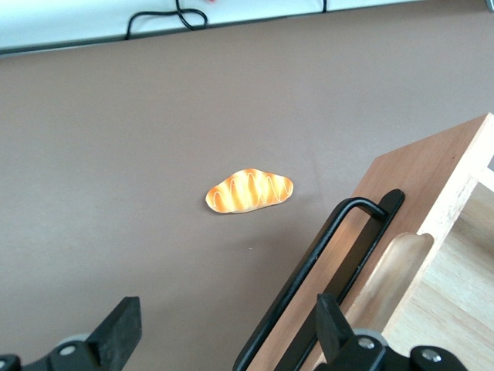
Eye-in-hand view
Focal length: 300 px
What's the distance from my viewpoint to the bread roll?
About 450 millimetres.

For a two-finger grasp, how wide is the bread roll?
About 62 millimetres.

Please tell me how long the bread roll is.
About 132 millimetres.

